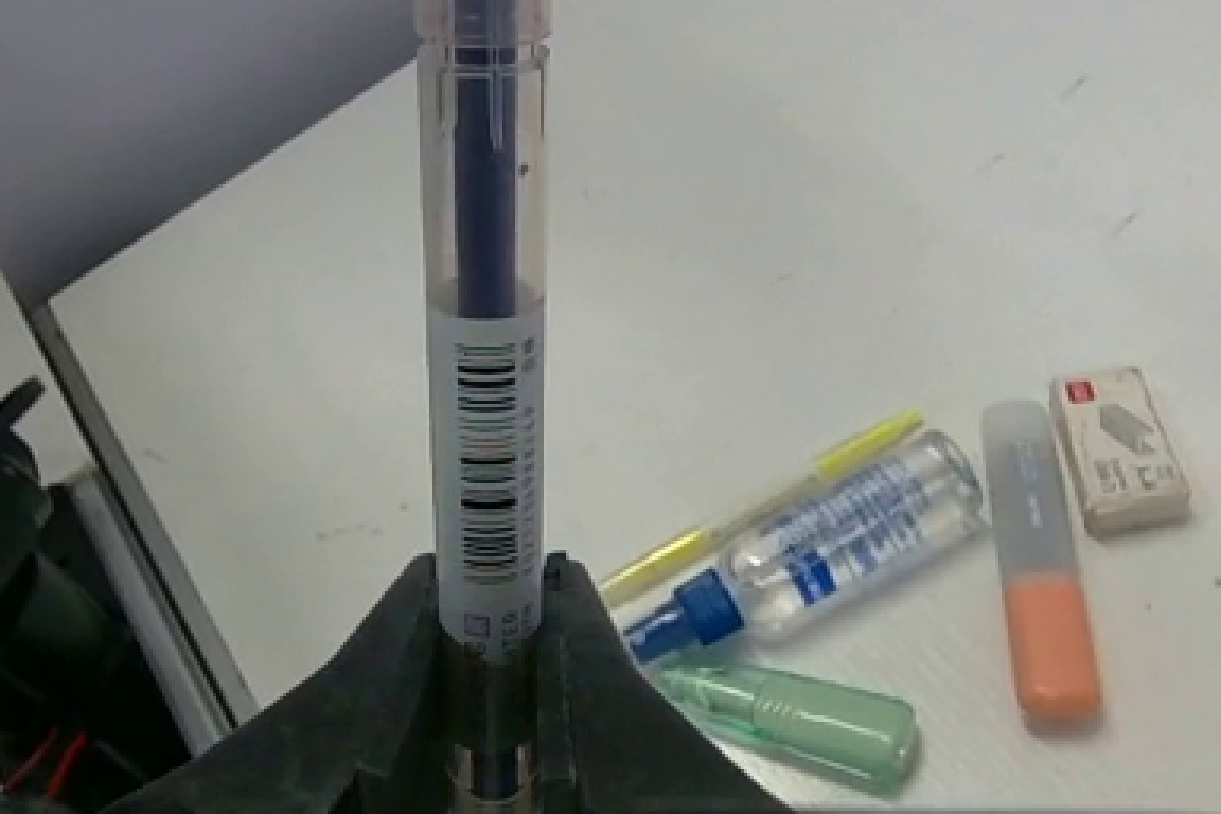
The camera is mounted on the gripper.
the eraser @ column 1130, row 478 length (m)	0.056
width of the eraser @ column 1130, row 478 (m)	0.033
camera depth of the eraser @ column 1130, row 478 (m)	0.403
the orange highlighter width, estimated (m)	0.025
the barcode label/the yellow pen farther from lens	yellow pen
